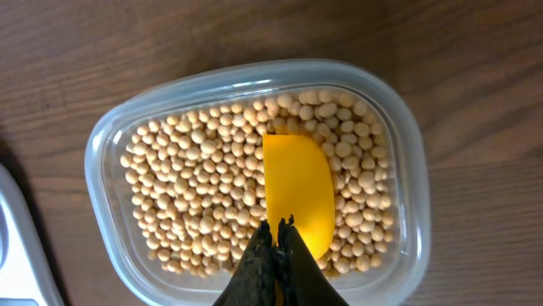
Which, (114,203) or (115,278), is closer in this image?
(114,203)

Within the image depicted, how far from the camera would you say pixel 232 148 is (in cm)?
14.3

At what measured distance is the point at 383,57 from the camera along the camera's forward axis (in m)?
0.164

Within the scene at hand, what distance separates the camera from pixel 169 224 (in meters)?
0.156

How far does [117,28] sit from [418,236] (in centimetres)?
23.1

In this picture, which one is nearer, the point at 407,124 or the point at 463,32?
the point at 407,124

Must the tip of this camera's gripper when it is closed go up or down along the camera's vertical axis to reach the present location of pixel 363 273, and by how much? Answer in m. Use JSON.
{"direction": "down", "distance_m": 0.025}

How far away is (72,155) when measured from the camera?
23.6 centimetres

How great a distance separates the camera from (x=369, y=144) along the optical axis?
122 mm

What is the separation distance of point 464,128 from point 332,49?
0.092 meters

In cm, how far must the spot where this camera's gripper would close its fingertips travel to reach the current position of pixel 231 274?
7.1

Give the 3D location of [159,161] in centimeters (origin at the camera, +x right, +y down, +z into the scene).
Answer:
(-5.9, 0.6, 14.9)

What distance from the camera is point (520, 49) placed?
14.8 cm

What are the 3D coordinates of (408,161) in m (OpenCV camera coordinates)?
(0.055, 0.004, 0.108)

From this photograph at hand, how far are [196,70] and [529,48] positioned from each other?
19.6 centimetres

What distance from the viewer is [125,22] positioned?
0.198m

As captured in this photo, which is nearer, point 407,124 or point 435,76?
point 407,124

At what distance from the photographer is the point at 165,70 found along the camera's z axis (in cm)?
19.8

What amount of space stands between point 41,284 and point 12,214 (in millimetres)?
73

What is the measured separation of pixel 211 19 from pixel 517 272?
255 mm

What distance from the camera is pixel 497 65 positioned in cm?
15.2

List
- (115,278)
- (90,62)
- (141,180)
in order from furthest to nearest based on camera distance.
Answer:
(115,278) → (90,62) → (141,180)

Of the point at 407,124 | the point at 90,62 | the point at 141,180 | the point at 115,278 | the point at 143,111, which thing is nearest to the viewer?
the point at 407,124

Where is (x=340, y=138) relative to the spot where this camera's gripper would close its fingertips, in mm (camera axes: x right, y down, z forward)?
(33, -41, 31)

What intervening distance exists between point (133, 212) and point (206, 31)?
124 millimetres

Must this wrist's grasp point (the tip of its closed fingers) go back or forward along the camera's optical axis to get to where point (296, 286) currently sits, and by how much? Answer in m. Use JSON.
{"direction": "back", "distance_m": 0.035}

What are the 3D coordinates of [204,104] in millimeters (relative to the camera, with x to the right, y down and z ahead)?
(-31, -22, 133)
